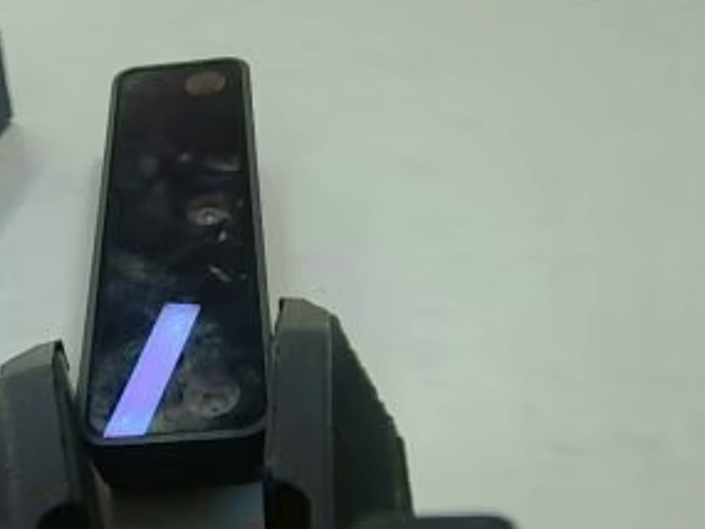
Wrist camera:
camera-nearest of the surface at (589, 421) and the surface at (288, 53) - The surface at (589, 421).
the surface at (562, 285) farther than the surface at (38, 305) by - 1.2 inches.
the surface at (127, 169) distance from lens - 5.0 inches.
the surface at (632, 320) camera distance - 5.8 inches.
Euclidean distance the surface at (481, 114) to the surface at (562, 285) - 2.1 inches.
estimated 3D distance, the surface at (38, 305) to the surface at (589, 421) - 3.8 inches.
